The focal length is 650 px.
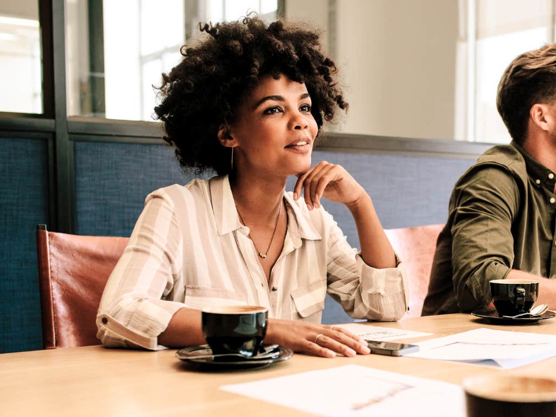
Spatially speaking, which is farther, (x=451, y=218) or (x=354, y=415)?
(x=451, y=218)

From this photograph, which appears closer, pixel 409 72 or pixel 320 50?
pixel 320 50

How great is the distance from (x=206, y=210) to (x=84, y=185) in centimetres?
81

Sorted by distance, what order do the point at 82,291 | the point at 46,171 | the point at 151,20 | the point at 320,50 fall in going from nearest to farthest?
the point at 82,291 < the point at 320,50 < the point at 46,171 < the point at 151,20

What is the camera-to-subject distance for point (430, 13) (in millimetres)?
3442

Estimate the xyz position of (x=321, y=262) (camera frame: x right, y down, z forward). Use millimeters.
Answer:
(104, 129, 1544)

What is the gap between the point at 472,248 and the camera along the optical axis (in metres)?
1.61

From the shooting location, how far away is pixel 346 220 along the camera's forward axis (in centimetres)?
273

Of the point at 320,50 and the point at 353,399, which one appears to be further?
the point at 320,50

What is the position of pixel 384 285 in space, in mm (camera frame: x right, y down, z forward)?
(240, 173, 1450)

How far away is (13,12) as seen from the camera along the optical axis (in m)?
2.10

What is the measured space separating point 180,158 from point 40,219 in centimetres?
59

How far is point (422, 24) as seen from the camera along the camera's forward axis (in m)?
3.42

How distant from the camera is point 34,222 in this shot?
2017 millimetres

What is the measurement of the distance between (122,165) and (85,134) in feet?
0.52

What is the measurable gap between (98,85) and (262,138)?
989 mm

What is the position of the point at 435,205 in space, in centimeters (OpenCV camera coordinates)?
(74, -1, 303)

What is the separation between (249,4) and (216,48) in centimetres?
130

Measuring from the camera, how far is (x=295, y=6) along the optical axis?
298cm

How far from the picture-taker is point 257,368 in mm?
875

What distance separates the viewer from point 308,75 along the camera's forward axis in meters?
1.63

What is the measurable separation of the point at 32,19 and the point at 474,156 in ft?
6.80

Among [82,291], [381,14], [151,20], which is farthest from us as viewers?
[381,14]
